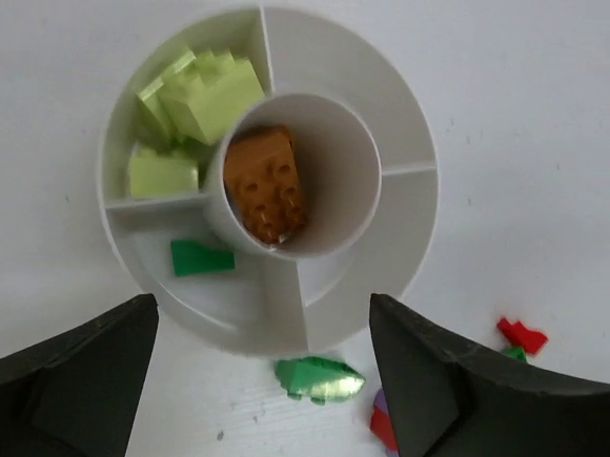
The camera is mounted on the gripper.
- The white dish at pixel <292, 304> — how far ahead of the fingertips along the approach axis?
- Approx. 19 mm
- Relative to my fingertips, how far to the side is the red lego at pixel <522, 336>?
- 190 mm right
- How far are the gripper fingertips from the orange-brown lego at pixel <260, 168>?
- Approx. 59 mm
- Please report the left/right offset of the white dish at pixel <292, 304> from the gripper.
- 13 mm right
